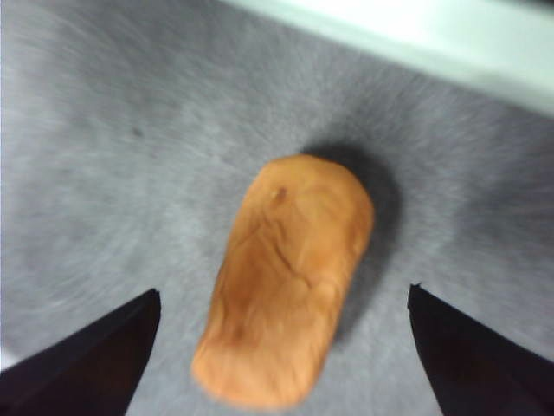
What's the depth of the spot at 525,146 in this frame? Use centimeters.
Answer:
About 13.9 cm.
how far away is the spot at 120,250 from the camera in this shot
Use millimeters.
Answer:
About 185 mm.
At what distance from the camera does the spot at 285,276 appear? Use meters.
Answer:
About 0.119 m.
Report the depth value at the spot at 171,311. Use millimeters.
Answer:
About 179 mm.
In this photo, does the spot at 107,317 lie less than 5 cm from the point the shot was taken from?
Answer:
Nope.
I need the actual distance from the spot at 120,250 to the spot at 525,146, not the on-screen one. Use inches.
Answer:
About 6.9 in.
